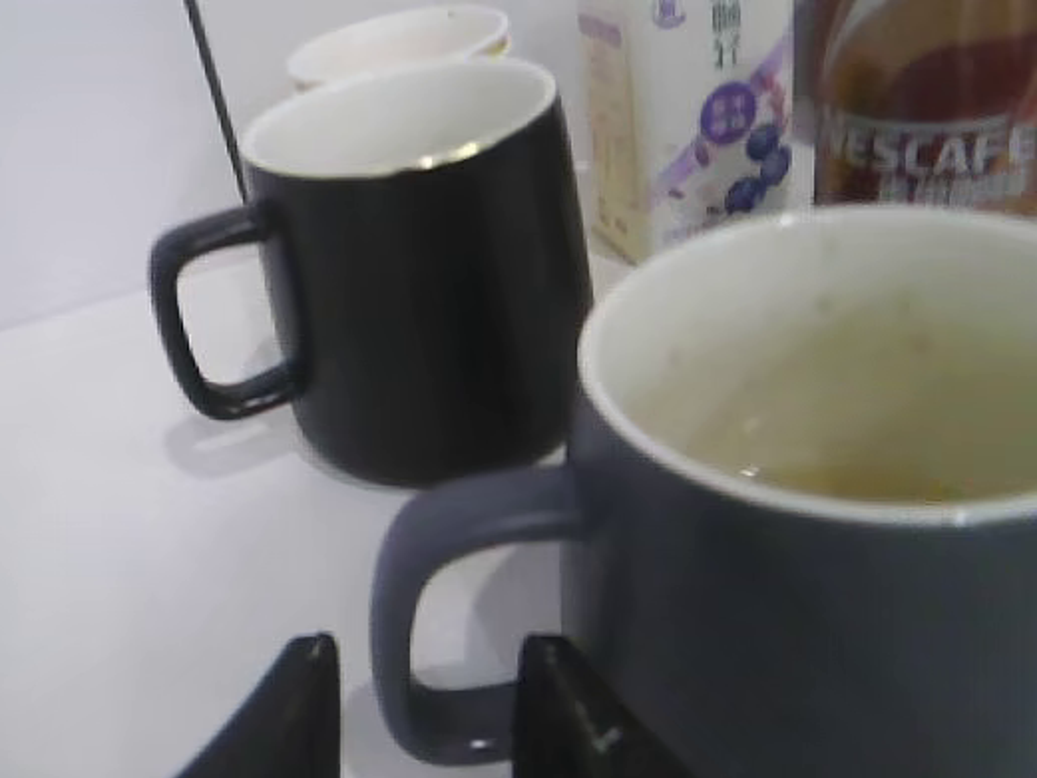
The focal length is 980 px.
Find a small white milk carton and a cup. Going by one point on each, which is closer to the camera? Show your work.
Small white milk carton: pixel (689, 78), depth ≈ 29.8 cm
Cup: pixel (411, 213), depth ≈ 21.8 cm
Comparison: 21.8 < 29.8
Closer to the camera: cup
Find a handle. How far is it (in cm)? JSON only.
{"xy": [446, 727], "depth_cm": 17.0}
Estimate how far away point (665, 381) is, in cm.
16.7
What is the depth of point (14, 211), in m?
0.371
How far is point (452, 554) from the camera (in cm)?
14.7
